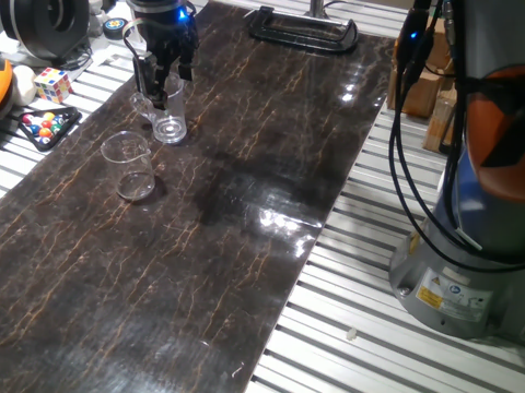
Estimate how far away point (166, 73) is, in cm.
77.1
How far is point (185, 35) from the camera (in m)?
0.82
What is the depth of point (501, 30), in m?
0.46
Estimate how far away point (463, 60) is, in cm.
50.1
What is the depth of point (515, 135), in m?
0.48
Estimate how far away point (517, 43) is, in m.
0.45
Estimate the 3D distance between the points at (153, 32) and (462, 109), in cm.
43.1
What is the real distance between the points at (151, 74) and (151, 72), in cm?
0.3
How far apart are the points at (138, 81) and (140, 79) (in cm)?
0.7
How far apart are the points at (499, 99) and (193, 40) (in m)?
0.50
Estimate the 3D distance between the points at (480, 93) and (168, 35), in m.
0.43
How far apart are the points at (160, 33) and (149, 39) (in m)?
0.02
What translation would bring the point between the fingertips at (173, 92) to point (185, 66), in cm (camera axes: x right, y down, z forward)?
2.0, -4.5, 0.5
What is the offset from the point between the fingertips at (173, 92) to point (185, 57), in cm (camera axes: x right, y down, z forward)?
2.1, -5.7, -0.6
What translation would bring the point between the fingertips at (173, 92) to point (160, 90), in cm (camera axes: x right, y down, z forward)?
-1.2, 1.0, -6.4
